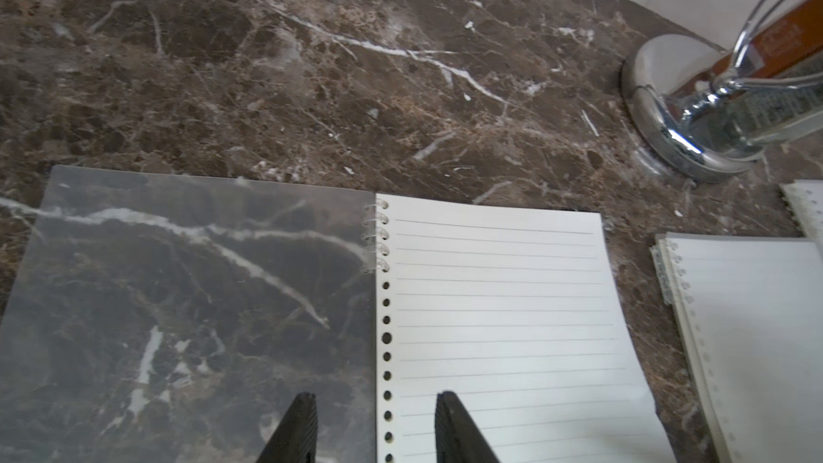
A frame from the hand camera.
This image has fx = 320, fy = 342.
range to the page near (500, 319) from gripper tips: 14 cm
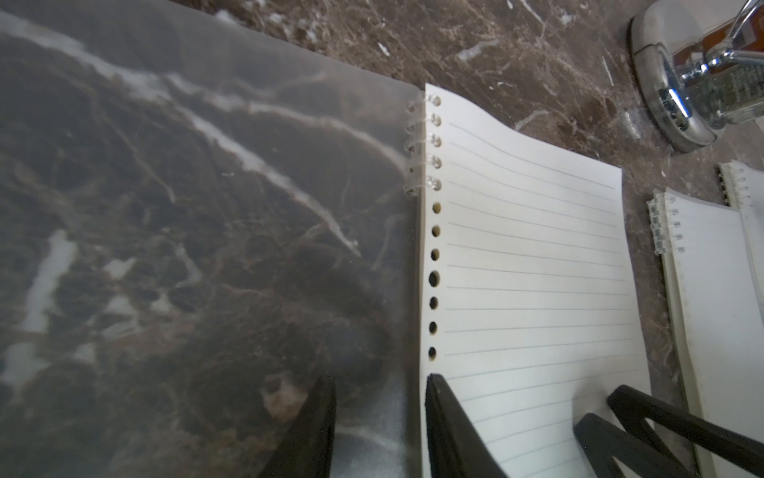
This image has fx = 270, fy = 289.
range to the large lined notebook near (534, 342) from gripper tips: 9 cm
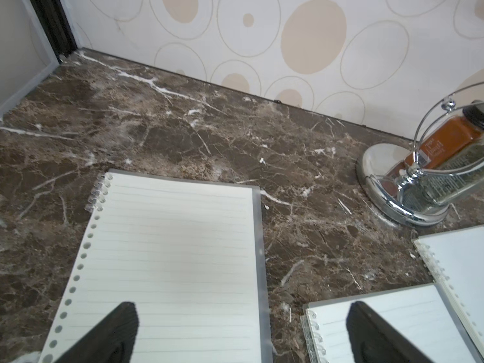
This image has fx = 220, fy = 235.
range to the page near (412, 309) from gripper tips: 26 cm
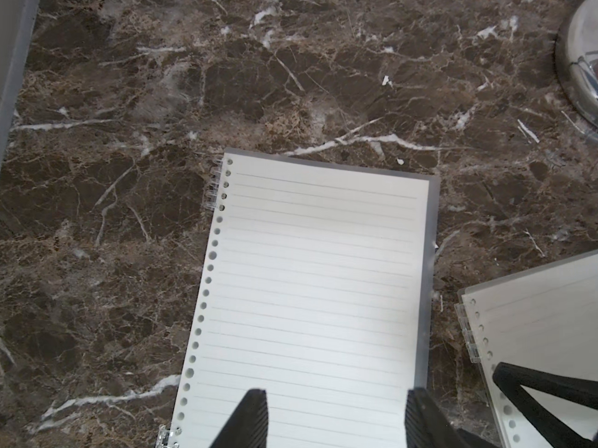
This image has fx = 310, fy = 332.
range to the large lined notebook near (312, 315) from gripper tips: 16 cm
